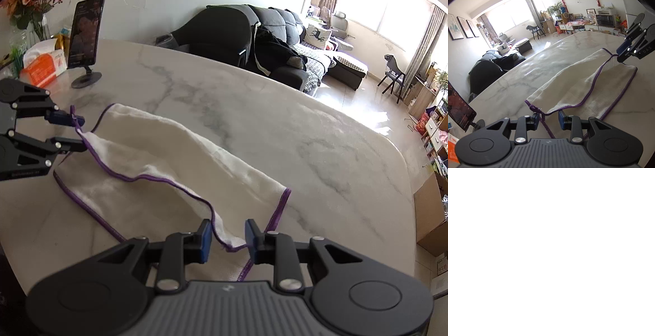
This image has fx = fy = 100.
From where the picture was taken, the towel at (584, 82) is about 21.8 cm away.
From the towel at (584, 82) to the marble desk at (520, 80) it is 23.7 cm.
The microwave at (605, 20) lies at roughly 139.6 cm from the camera.
In terms of distance to the camera, between the marble desk at (520, 80) and pixel (513, 11) the larger belongs to pixel (513, 11).
Of pixel (605, 85) and pixel (506, 101), the more remote from the camera is pixel (506, 101).
The range from the camera to pixel (550, 163) is 3.9 cm.
